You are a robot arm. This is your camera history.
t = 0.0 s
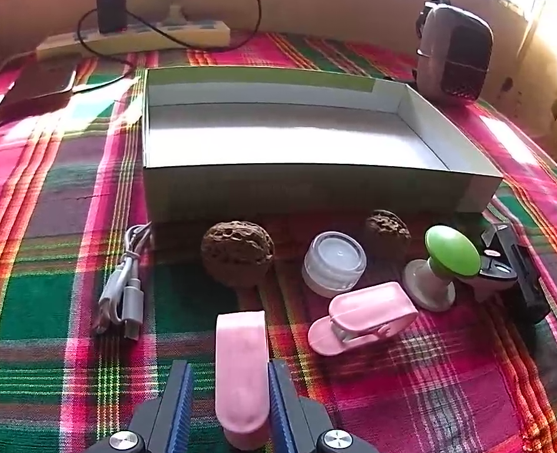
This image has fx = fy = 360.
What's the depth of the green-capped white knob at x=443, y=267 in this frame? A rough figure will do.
Approx. 155 mm
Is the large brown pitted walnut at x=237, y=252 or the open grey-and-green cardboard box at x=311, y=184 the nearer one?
The large brown pitted walnut
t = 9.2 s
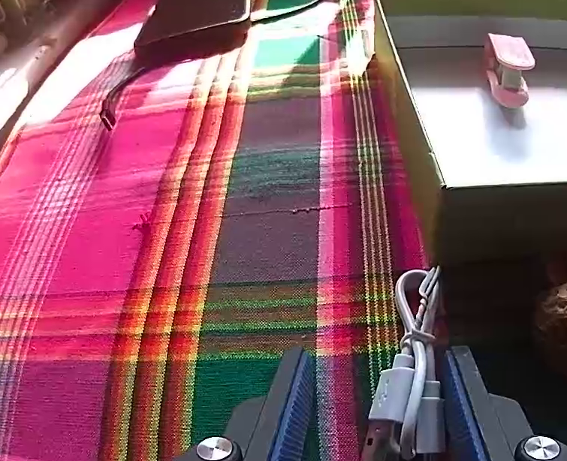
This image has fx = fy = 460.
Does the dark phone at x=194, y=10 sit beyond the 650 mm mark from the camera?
Nope
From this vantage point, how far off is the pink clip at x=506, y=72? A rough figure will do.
Approx. 178 mm
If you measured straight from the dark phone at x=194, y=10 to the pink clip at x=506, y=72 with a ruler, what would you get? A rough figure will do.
Approx. 209 mm
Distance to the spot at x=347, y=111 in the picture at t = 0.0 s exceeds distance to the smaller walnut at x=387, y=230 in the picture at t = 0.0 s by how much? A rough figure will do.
Approx. 145 mm
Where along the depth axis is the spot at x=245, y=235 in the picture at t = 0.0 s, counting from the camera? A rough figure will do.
Approx. 147 mm
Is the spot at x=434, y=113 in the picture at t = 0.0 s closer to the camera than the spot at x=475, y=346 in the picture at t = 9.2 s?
Nope
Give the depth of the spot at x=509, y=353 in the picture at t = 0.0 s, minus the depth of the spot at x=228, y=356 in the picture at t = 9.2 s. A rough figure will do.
26 mm
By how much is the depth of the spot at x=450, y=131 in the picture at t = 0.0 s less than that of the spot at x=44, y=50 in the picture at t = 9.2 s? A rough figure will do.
75 mm
